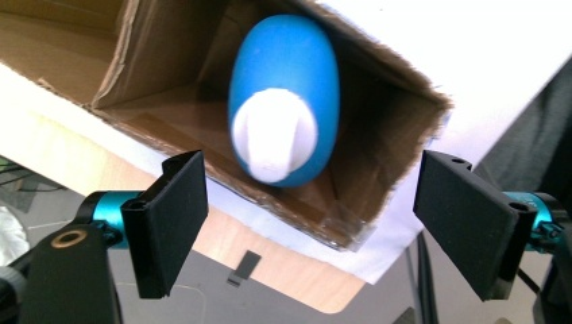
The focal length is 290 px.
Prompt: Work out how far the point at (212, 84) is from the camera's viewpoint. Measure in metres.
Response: 0.294 m or so.

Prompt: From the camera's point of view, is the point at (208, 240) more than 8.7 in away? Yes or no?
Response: Yes

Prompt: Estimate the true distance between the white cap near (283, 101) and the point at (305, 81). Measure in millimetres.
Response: About 22 mm.

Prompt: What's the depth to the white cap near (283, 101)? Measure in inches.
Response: It's 4.2 in away.

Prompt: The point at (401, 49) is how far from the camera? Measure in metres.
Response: The depth is 0.282 m.

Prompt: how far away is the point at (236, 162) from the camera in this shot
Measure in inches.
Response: Around 6.9 in.

